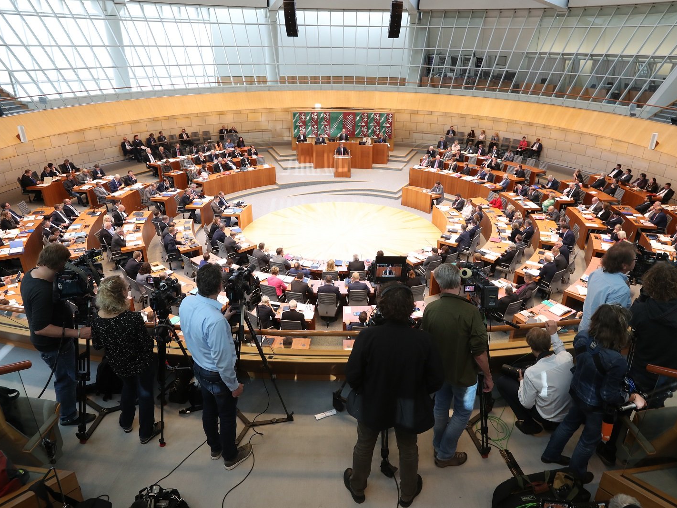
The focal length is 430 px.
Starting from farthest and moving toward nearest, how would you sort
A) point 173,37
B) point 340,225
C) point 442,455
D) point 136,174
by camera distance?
point 173,37 > point 136,174 > point 340,225 > point 442,455

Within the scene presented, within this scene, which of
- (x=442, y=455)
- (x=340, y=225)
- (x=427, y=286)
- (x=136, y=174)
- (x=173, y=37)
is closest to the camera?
(x=442, y=455)

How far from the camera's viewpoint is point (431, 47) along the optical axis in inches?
965

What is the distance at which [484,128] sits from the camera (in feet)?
74.3

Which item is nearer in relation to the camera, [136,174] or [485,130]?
[136,174]

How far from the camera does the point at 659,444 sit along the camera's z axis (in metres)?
3.05

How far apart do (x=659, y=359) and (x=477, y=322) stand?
1.79 m

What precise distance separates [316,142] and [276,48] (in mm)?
7479

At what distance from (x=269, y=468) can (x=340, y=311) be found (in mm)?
6025

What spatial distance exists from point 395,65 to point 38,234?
20.6m

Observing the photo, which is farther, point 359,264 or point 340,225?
point 340,225

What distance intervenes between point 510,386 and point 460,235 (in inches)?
330

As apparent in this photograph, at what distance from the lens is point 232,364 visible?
131 inches

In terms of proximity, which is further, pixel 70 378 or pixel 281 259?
pixel 281 259

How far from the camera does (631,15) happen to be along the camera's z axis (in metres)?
17.9

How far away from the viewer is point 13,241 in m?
10.8

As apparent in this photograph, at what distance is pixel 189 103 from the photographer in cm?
2086

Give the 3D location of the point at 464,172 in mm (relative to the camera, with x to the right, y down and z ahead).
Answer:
(5429, -3499, 18261)

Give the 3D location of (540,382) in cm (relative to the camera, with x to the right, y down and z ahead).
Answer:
(171, 109, 357)

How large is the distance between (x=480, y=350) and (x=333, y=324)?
6171mm

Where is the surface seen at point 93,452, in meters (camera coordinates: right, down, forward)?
(-2.16, 1.75, 3.84)

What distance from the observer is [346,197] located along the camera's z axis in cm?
1806

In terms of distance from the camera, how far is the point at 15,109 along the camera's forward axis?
14.3 m
